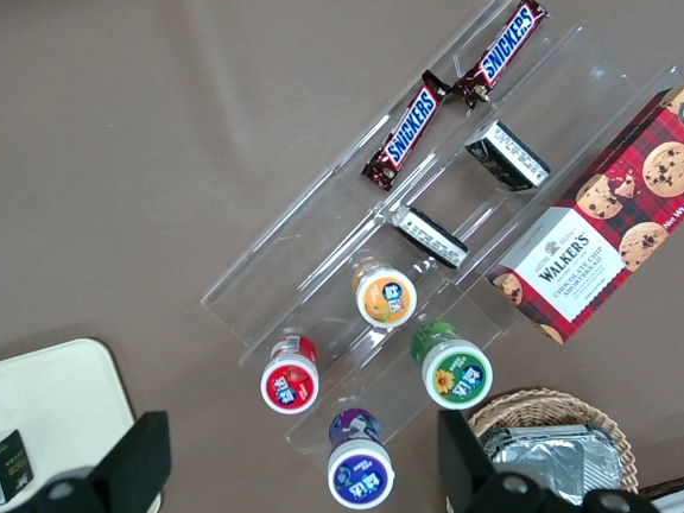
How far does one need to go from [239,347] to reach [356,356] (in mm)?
145

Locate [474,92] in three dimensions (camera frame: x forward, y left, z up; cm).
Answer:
(50.2, -14.1, 17.5)

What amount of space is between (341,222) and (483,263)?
175 millimetres

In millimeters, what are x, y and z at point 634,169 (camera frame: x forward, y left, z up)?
(411, -252, 75)

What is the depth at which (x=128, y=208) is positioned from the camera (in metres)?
0.55

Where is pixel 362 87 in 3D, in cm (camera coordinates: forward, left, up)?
(54.8, -2.4, 19.8)

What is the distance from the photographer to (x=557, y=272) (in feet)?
1.34

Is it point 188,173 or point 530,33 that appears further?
point 188,173

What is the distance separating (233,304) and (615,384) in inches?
19.35

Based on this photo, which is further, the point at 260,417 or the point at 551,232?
the point at 260,417

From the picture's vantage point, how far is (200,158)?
21.60 inches

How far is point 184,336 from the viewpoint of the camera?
57.4cm

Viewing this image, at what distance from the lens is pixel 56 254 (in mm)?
552

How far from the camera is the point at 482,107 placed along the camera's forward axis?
54.5 centimetres

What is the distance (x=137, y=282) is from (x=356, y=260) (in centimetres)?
26.3

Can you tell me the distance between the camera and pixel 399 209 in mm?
453

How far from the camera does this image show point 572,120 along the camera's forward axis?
55.9 cm

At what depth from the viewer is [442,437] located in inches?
5.19

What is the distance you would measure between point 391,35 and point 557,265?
0.32 metres

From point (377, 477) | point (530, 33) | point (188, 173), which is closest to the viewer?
point (377, 477)

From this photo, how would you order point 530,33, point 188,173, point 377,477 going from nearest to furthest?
point 377,477 → point 530,33 → point 188,173

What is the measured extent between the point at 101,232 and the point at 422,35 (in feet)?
1.43
